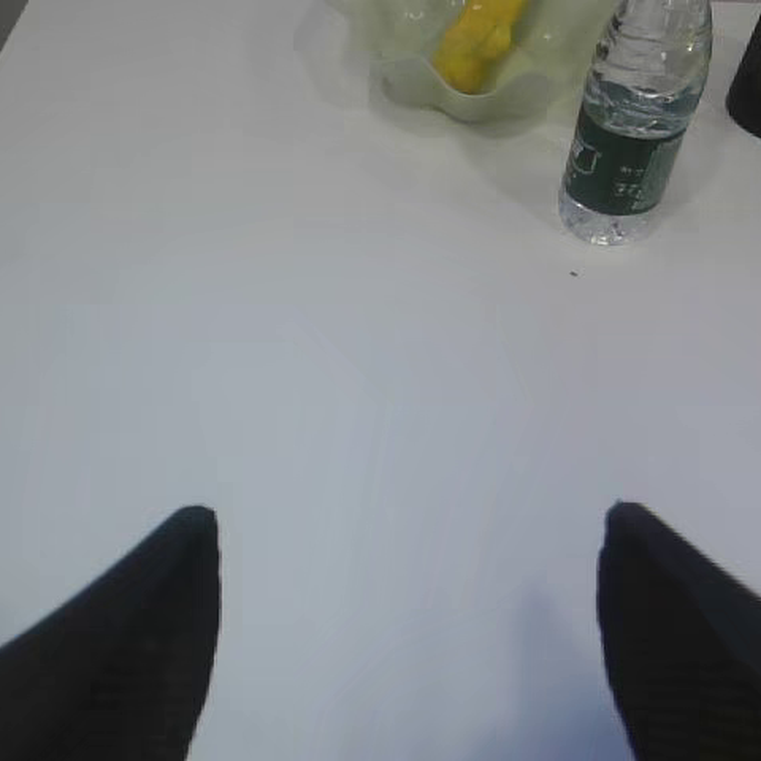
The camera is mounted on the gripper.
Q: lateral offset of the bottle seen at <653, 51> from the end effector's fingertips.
12.2 cm to the right.
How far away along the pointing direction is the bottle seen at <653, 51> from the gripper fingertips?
Around 31.1 cm.
